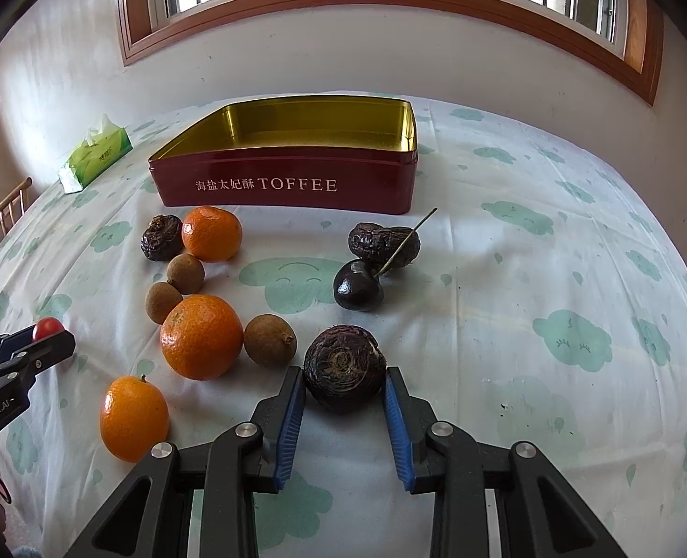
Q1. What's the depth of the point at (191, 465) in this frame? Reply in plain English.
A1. About 0.060 meters.

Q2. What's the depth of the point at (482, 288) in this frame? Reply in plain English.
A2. About 0.162 meters.

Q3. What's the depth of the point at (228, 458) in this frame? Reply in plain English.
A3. About 0.060 meters.

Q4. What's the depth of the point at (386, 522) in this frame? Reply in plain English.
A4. About 0.083 meters.

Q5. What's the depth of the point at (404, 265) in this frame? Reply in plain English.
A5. About 0.157 meters.

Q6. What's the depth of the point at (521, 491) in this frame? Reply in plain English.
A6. About 0.045 meters.

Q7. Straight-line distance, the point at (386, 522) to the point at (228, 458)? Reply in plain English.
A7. I'd say 0.073 meters.

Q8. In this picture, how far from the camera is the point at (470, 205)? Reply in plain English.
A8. The camera is 0.222 meters from the point at (470, 205).

